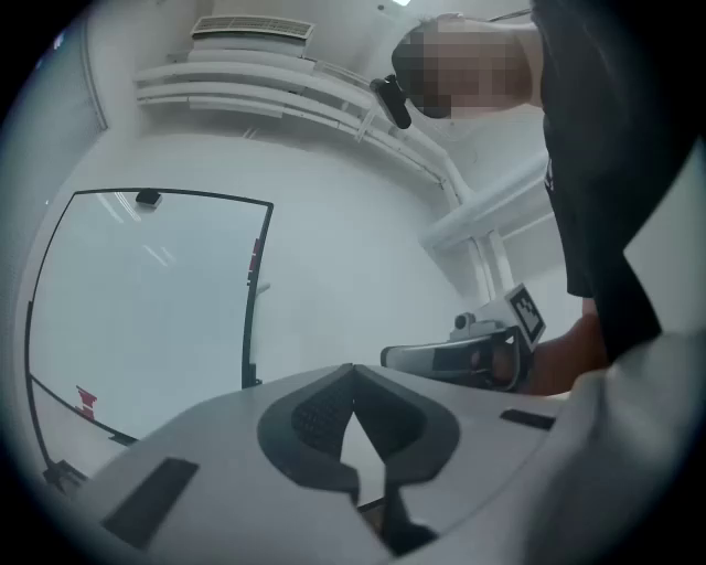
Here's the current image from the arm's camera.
distance camera the spot at (214, 361)
[A] 37.3 centimetres [B] 21.4 centimetres
Answer: A
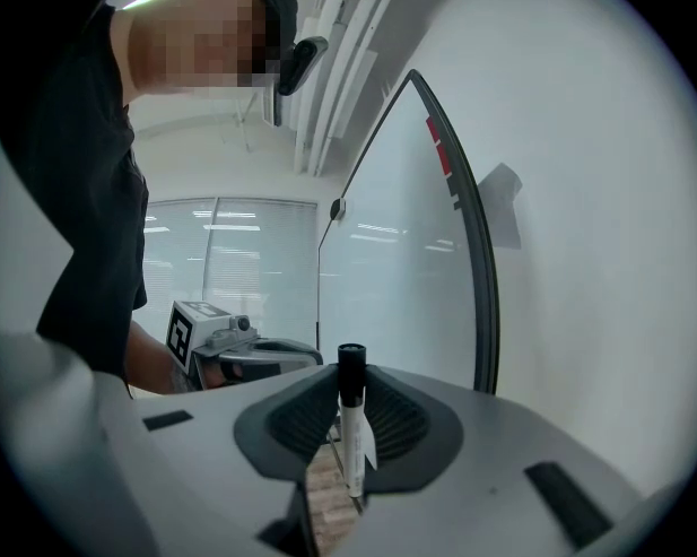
distance camera the whiteboard marker at pixel (353, 428)
[A] 17.4 centimetres [B] 10.3 centimetres
Answer: B
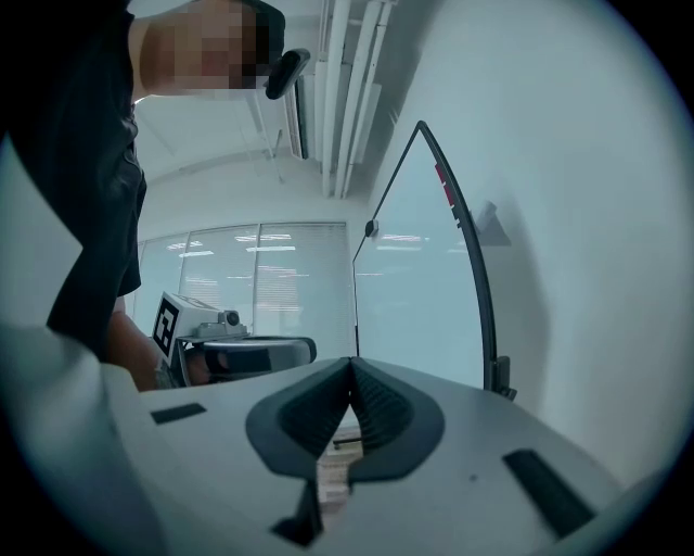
distance camera the spot at (352, 307)
[A] 179.3 centimetres [B] 532.4 centimetres [C] 309.0 centimetres [D] 917.4 centimetres
Answer: A
